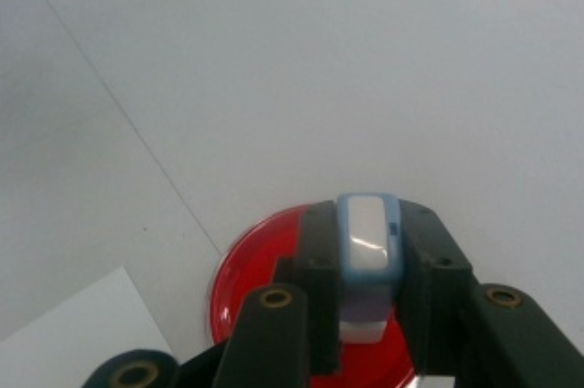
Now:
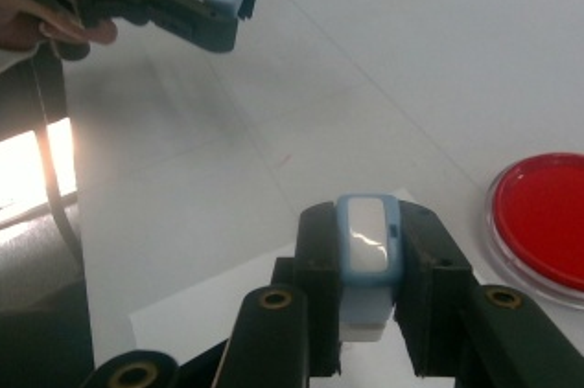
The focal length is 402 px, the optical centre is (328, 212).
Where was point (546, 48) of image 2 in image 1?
[337, 49]
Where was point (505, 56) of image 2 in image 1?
[289, 61]
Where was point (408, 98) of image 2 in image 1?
[158, 127]
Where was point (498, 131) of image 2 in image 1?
[262, 167]
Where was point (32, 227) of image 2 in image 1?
out of view
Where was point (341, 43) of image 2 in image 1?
[90, 51]
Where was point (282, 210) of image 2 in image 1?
out of view
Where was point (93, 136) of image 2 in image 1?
out of view
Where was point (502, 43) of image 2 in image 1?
[288, 44]
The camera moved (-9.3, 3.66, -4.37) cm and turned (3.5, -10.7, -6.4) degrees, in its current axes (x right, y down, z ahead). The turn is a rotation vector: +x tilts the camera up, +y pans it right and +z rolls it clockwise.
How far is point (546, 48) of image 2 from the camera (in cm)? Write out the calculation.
Same point in image 1: (337, 49)
Lens distortion: small
Corrected for the turn = (337, 49) rotated by (-3.5, 10.7, 6.4) degrees = (429, 79)
Disparity in x = 429 - 546 = -117 px
Pixels from centre = 429 - 328 = 101 px
Depth = (focal length * move right - pixels from centre * move ahead) / disparity = (402 * (-9.3) - 101 * (-4.37)) / (-117) = (-3738.6 - (-441.37)) / (-117) = -3297.23 / (-117) = 28.2 cm
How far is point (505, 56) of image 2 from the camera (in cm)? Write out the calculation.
Same point in image 1: (289, 61)
Lens distortion: small
Corrected for the turn = (289, 61) rotated by (-3.5, 10.7, 6.4) degrees = (380, 89)
Disparity in x = 380 - 505 = -125 px
Pixels from centre = 380 - 328 = 52 px
Depth = (focal length * move right - pixels from centre * move ahead) / disparity = (402 * (-9.3) - 52 * (-4.37)) / (-125) = (-3738.6 - (-227.24)) / (-125) = -3511.36 / (-125) = 28.1 cm
